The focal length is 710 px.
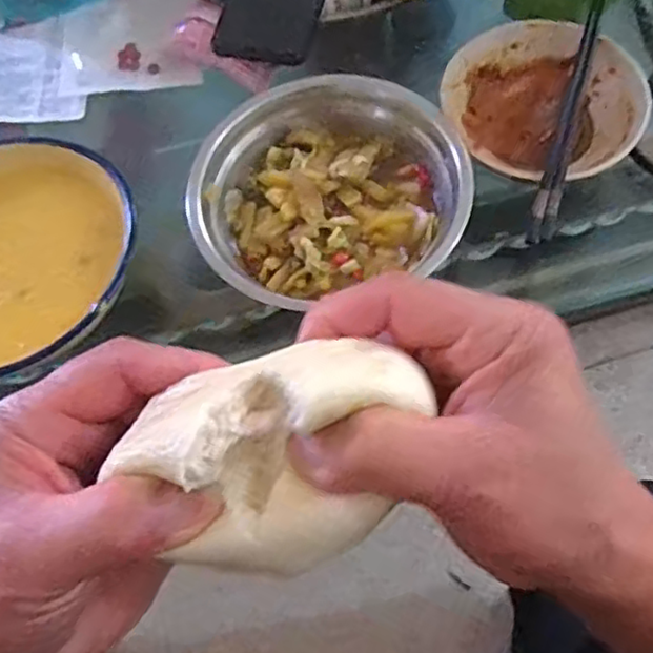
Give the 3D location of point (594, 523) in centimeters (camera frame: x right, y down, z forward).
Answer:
(8.1, 5.9, 21.3)

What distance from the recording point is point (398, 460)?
206 mm

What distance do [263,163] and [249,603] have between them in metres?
0.522

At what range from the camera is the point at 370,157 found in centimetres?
49.1

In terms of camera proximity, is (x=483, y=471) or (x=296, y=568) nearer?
(x=483, y=471)

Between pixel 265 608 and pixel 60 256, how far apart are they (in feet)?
1.677

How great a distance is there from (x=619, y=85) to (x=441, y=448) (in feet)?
1.281

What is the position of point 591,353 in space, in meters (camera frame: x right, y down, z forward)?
(0.335, 0.035, 0.886)

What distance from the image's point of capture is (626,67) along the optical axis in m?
0.484

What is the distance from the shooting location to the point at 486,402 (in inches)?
8.81

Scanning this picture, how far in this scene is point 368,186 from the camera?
19.35 inches

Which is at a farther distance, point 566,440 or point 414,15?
point 414,15

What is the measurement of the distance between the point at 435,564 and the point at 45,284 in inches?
21.81

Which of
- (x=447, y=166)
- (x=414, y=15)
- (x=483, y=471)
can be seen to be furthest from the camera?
(x=414, y=15)

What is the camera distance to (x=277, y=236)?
0.474m

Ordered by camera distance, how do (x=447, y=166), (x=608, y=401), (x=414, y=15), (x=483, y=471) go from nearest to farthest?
1. (x=483, y=471)
2. (x=447, y=166)
3. (x=414, y=15)
4. (x=608, y=401)

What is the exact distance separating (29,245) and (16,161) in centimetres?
5.6

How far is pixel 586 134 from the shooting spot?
50.0 centimetres

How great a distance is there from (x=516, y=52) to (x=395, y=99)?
12.0 cm

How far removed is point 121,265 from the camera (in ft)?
1.422

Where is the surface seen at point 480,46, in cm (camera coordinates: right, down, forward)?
(11.2, -20.4, 51.2)

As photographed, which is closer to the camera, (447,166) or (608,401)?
(447,166)

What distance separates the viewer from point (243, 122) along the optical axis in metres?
0.479
